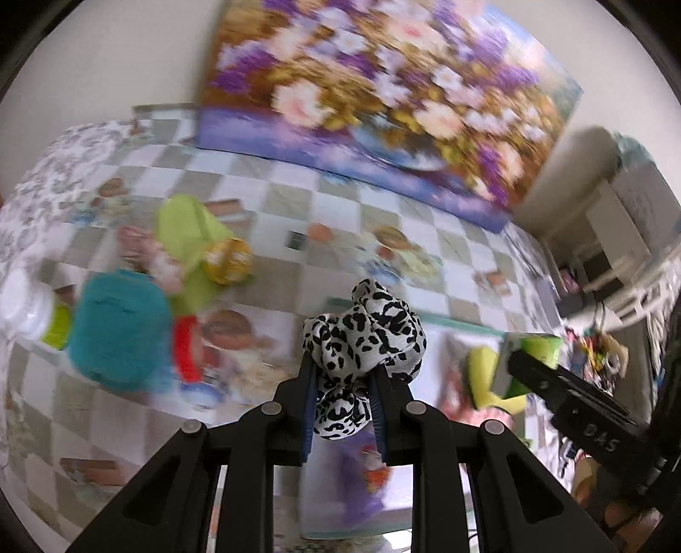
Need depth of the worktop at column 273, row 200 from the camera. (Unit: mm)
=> Looking through the camera, the worktop at column 273, row 200 is about 320 mm away.
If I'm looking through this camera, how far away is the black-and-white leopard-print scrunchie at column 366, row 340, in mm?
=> Along the camera's viewing axis, the black-and-white leopard-print scrunchie at column 366, row 340 is 104 mm out.
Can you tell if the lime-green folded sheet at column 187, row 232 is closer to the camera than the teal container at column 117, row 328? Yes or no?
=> No.
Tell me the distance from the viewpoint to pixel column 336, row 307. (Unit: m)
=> Pixel column 336, row 307 appears at a camera distance of 0.267 m.
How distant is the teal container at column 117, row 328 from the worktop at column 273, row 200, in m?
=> Measured point to point, the worktop at column 273, row 200 and the teal container at column 117, row 328 are 0.250 m apart.
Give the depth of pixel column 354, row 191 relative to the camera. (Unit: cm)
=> The range from the camera to pixel column 354, row 191 is 37.3 cm.
